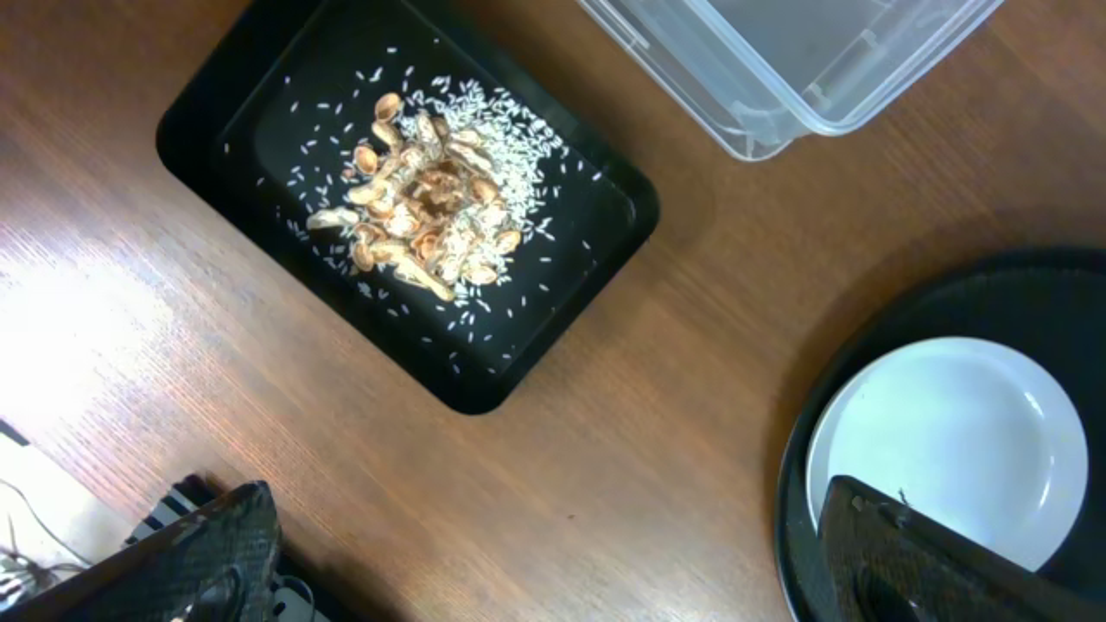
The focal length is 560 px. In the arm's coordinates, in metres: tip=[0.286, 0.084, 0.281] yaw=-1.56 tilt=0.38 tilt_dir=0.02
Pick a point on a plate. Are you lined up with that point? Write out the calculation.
Plate: at (942, 451)
Going straight down, the gripper lands at: (554, 331)
Offset right in the image ≈ 0.272 m
Offset up in the image ≈ -0.082 m
Image right, in the arm's axes = (cos(yaw), sin(yaw)) = (cos(-1.56), sin(-1.56)) = (0.011, -1.000)
Image up, in the arm's axes = (-sin(yaw), cos(yaw)) = (1.000, 0.011)
Move = offset right * image right + offset up * image up = 0.272 * (0.011, -1.000) + (-0.082) * (1.000, 0.011) = (-0.079, -0.273) m
New position = tip + move = (0.286, 0.084) + (-0.079, -0.273) = (0.207, -0.189) m
Length of the move = sqrt((-0.079)^2 + (-0.273)^2) = 0.284 m
Lined up (within 0.02 m)? 0.284 >= 0.02, so no
